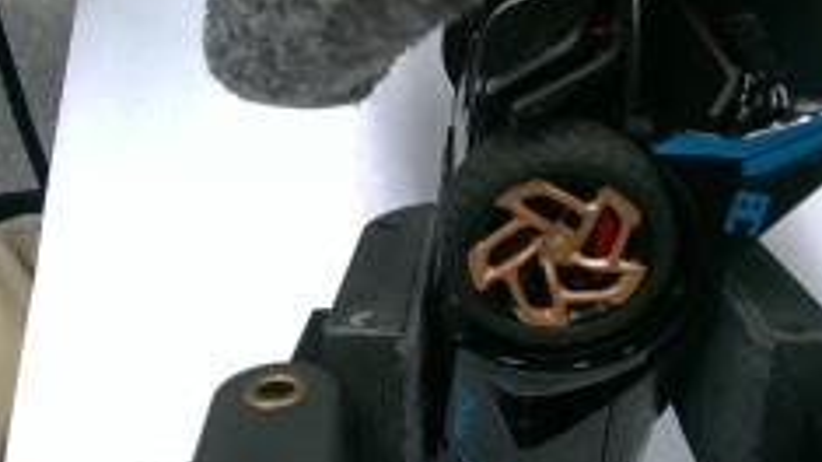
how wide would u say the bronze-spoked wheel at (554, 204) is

approx. 2.2cm

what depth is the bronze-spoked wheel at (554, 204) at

approx. 7.1cm

